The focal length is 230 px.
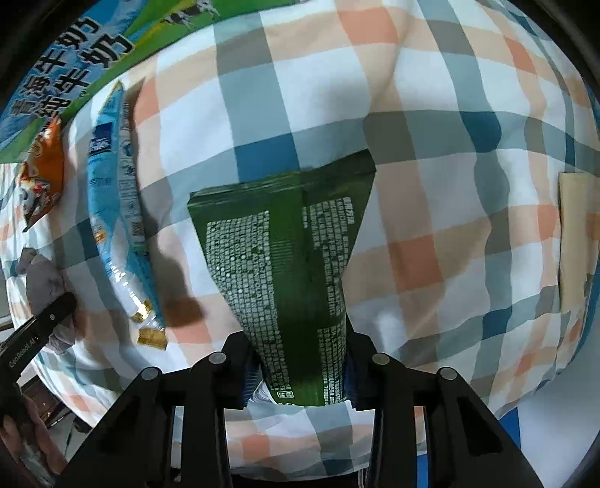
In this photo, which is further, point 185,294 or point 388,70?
point 185,294

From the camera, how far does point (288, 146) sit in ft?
0.418

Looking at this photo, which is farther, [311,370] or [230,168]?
[230,168]

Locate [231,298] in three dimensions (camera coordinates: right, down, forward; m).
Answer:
(-0.026, 0.017, 0.085)

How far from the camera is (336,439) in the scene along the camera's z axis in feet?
0.580

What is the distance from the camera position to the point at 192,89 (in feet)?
0.397

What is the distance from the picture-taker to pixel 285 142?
0.127 meters

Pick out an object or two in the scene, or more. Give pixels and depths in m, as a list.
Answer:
- green packet [289, 255]: 0.081 m

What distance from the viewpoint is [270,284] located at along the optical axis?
8.2cm

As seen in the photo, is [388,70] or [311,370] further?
[388,70]

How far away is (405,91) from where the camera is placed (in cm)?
11.3

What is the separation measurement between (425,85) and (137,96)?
0.221m

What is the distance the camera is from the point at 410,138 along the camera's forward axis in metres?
0.120

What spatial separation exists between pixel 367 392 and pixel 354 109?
146 millimetres

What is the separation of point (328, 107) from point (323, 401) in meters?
0.159

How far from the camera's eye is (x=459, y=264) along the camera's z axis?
0.134 metres

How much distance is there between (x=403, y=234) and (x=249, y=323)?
10.5cm

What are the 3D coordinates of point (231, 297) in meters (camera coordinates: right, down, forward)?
(-0.025, 0.016, 0.085)
